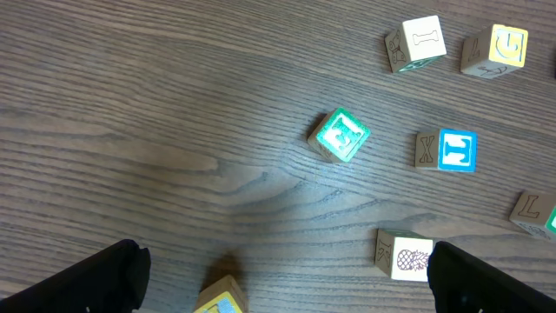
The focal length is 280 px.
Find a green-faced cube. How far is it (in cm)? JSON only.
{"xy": [336, 139], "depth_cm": 20.2}
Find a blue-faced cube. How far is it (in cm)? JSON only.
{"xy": [445, 146], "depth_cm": 20.9}
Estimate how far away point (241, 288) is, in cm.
22.0
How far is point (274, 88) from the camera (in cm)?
23.0
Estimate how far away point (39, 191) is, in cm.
20.9
